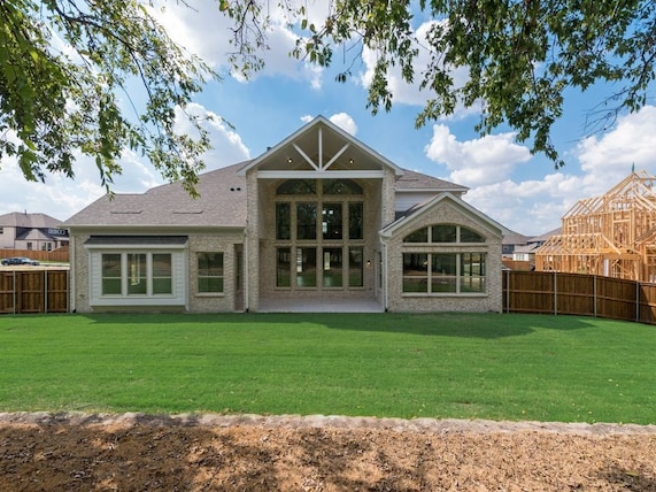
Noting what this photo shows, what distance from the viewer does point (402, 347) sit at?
8.54 m

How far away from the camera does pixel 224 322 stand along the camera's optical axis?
11691 mm

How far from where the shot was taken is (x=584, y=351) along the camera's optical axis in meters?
8.33

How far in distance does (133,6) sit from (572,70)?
7503 millimetres

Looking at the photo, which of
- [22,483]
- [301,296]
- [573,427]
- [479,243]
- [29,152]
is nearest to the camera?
[29,152]

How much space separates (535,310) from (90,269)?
17.9 metres

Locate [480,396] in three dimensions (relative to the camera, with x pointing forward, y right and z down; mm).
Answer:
(5597, 2570, 2520)

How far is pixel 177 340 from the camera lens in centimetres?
919

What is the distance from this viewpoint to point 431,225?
44.6ft

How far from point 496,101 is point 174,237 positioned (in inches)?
494

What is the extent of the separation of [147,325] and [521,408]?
419 inches

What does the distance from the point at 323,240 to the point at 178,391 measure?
1294cm

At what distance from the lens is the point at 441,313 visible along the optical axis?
13266mm

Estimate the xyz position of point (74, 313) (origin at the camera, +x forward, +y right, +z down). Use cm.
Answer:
(1344, -990, 263)

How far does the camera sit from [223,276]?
13851 mm

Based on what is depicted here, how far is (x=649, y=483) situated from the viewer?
3.42m

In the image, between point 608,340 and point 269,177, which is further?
point 269,177

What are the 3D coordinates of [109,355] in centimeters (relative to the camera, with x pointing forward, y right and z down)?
(782, -496, 250)

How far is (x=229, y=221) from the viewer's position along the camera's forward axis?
13.9 meters

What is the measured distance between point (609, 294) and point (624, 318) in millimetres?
1106

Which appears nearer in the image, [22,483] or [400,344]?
[22,483]

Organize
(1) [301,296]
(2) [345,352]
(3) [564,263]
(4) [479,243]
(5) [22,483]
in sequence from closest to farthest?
(5) [22,483] < (2) [345,352] < (4) [479,243] < (1) [301,296] < (3) [564,263]

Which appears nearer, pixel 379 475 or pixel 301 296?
pixel 379 475
